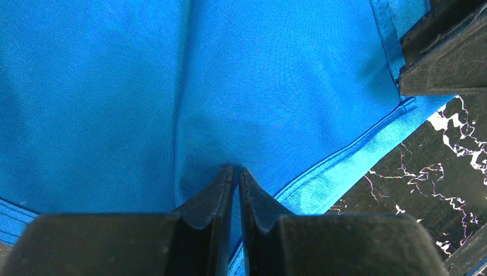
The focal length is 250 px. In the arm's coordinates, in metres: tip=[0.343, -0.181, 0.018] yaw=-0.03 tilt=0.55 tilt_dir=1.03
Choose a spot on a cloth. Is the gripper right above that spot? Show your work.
Cloth: at (159, 89)
Spot straight below the gripper: (235, 169)
Error right in the picture ≈ -0.038 m
Error up in the picture ≈ 0.050 m
Picture right, in the arm's axes = (cos(yaw), sin(yaw)) = (cos(-0.03), sin(-0.03)) = (1.000, -0.030)
Picture up, in the arm's axes = (-sin(yaw), cos(yaw)) = (0.030, 1.000)
Move = error right × picture right + error up × picture up = -0.038 × (1.000, -0.030) + 0.050 × (0.030, 1.000) = (-0.036, 0.051) m
Goal = tip + move = (0.343, -0.181) + (-0.036, 0.051) = (0.307, -0.130) m
Length of the move = √((-0.036)² + 0.051²) = 0.062 m
Lined up (within 0.02 m)? 0.062 ≥ 0.02, so no
